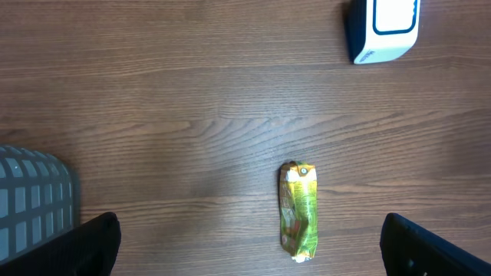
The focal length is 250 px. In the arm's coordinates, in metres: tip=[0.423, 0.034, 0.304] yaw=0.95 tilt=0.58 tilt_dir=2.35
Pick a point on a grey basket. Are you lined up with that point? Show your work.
Grey basket: pixel (40, 195)
Where the gripper would land: (224, 181)
Gap right in the picture ≈ -0.212 m
Gap up in the picture ≈ -0.013 m
Picture right, in the arm's axes = (cos(yaw), sin(yaw)) = (cos(0.95), sin(0.95)) = (0.582, 0.813)
Picture up, in the arm's axes = (-sin(yaw), cos(yaw)) = (-0.813, 0.582)
Move = gap right · picture right + gap up · picture up = -0.212 · (0.582, 0.813) + (-0.013) · (-0.813, 0.582) = (-0.113, -0.180) m
Goal = tip + move = (0.423, 0.034) + (-0.113, -0.180) = (0.310, -0.146) m
Length of the move = √((-0.113)² + (-0.180)²) = 0.213 m
Lined up (within 0.02 m)? 0.213 ≥ 0.02, so no
